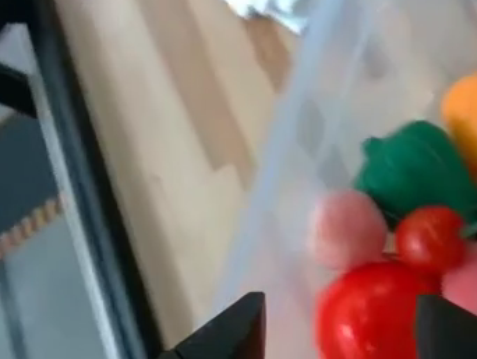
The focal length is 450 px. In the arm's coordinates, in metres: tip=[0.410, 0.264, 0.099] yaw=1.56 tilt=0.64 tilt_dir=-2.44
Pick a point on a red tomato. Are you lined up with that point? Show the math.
Red tomato: pixel (367, 330)
Where the gripper would land if it went straight down: (405, 309)
Gap right in the picture ≈ -0.014 m
Gap up in the picture ≈ -0.007 m
Picture right, in the arm's axes = (cos(yaw), sin(yaw)) = (cos(1.56), sin(1.56)) = (0.011, 1.000)
Picture up, in the arm's axes = (-sin(yaw), cos(yaw)) = (-1.000, 0.011)
Move = gap right * picture right + gap up * picture up = -0.014 * (0.011, 1.000) + (-0.007) * (-1.000, 0.011) = (0.007, -0.014) m
Goal = tip + move = (0.410, 0.264) + (0.007, -0.014) = (0.417, 0.250) m
Distance to move = sqrt(0.007^2 + (-0.014)^2) = 0.016 m
Lined up (within 0.02 m)? 0.016 < 0.02, so yes
